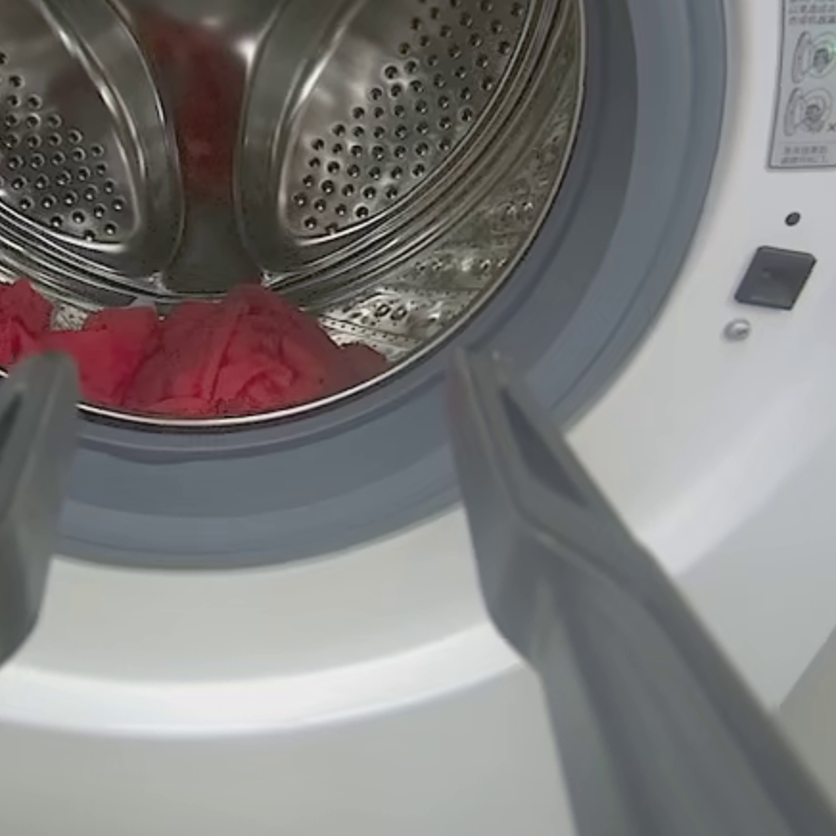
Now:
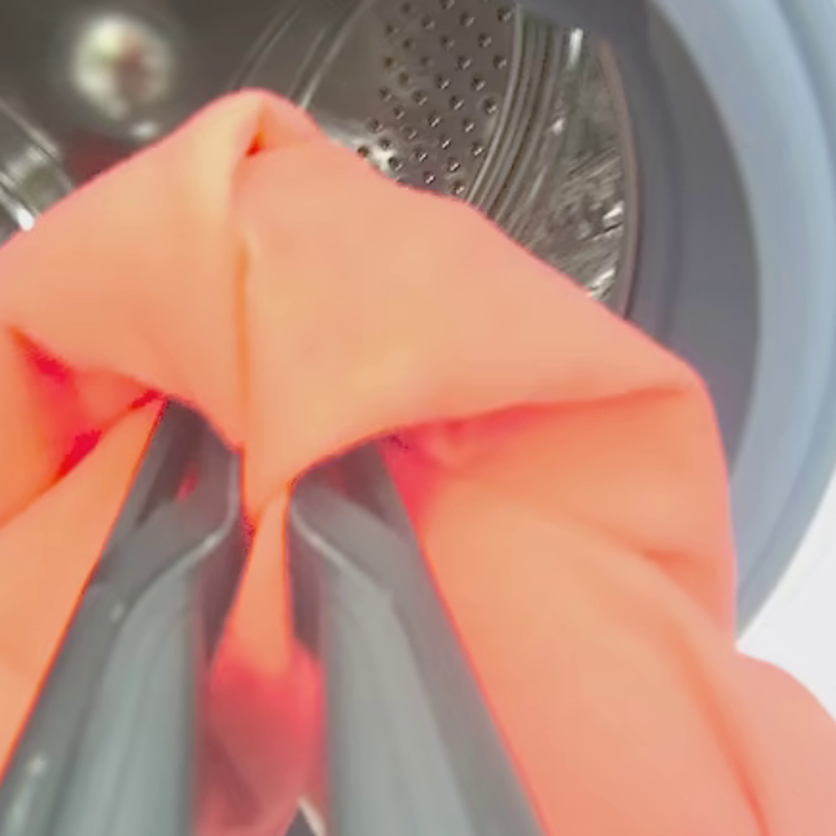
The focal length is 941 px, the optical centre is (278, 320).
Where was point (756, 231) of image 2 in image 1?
[638, 64]
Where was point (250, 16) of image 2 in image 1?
out of view
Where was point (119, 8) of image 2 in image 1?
out of view
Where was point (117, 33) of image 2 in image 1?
out of view
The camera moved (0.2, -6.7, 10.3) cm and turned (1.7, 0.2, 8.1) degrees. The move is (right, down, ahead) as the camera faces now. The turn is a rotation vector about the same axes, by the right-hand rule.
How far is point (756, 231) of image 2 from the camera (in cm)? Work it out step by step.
Match in image 1: (638, 64)
Lens distortion: small
With the camera's turn undone = (638, 64) rotated by (-1.7, -0.2, -8.1) degrees = (594, 47)
Shift in y = 47 - 231 = -184 px
Pixels from centre = 47 - 320 = -273 px
Depth = (focal length × move down - pixels from centre × move ahead) / shift = (941 × (-6.7) - (-273) × 10.3) / (-184) = (-6304.7 - (-2811.9)) / (-184) = -3492.8 / (-184) = 19.0 cm
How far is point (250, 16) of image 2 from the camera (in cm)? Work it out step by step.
Match in image 1: out of view, so can't triangulate
Estimated depth ≈ 54.6 cm
